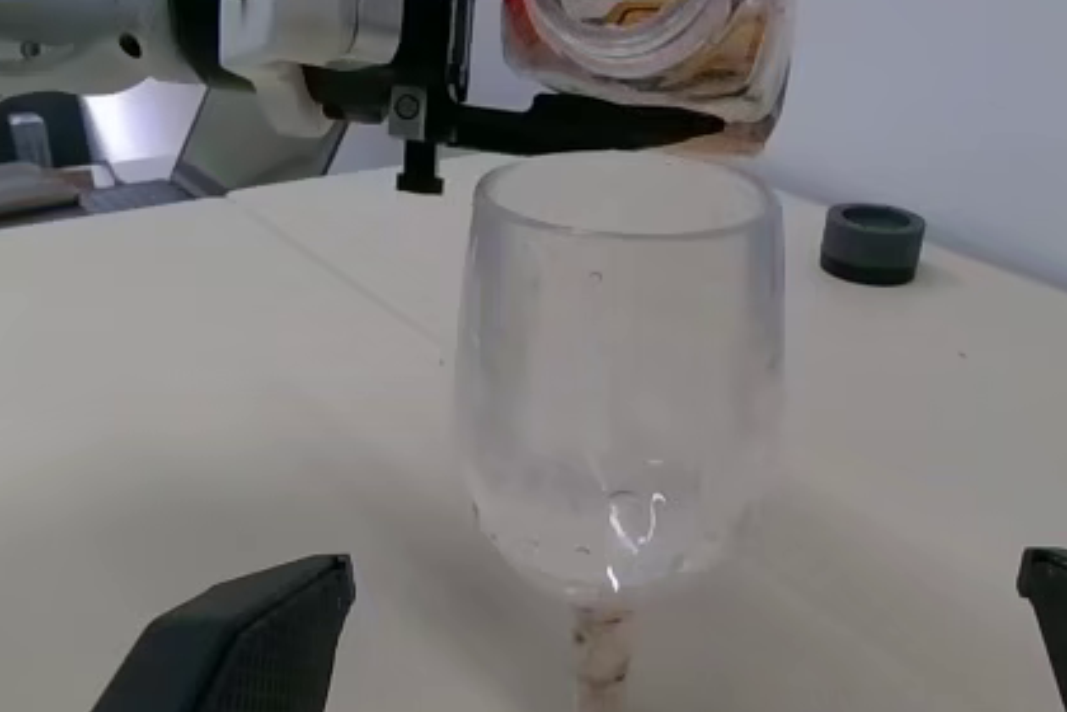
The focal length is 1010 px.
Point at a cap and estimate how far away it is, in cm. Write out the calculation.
Position in the image: (870, 242)
Edges: (826, 236), (921, 254)
Size in the image = sqrt((921 - 826)^2 + (254 - 236)^2) = 97 px
Real size ≈ 6.4 cm
Distance from the camera = focal length * real size / size in the image = 1010 * 6.4 / 97 = 66.6 cm
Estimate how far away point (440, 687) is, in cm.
32.7
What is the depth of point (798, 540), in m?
0.41
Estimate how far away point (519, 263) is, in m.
0.19
